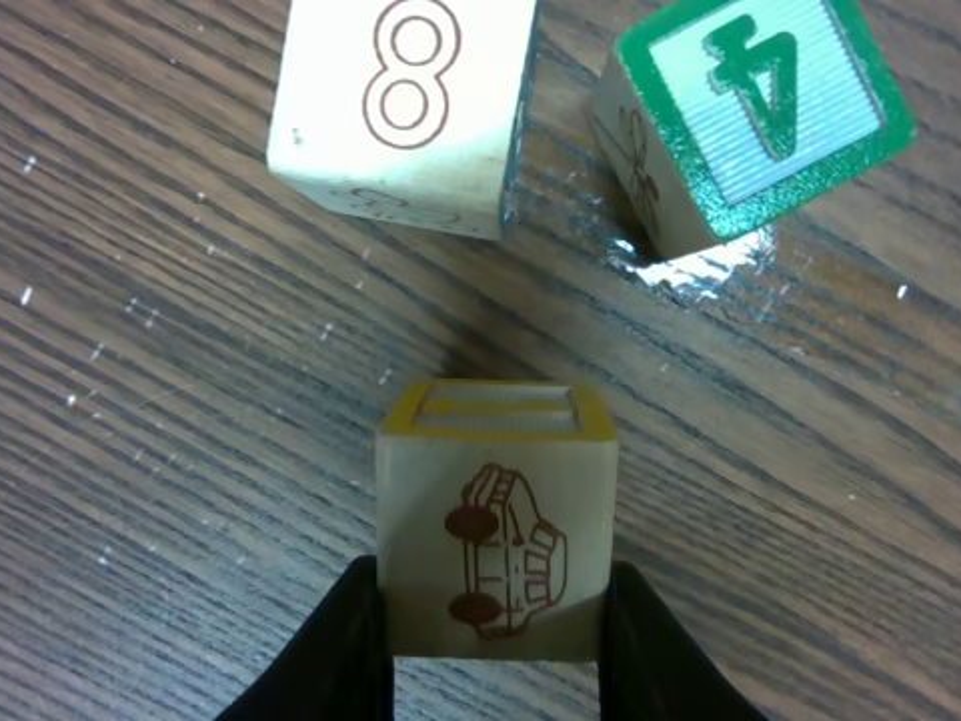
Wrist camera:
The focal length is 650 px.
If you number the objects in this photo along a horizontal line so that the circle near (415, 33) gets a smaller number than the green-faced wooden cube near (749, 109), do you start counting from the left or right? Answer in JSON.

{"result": "left"}

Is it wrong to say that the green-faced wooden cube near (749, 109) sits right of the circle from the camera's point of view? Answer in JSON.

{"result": "no"}

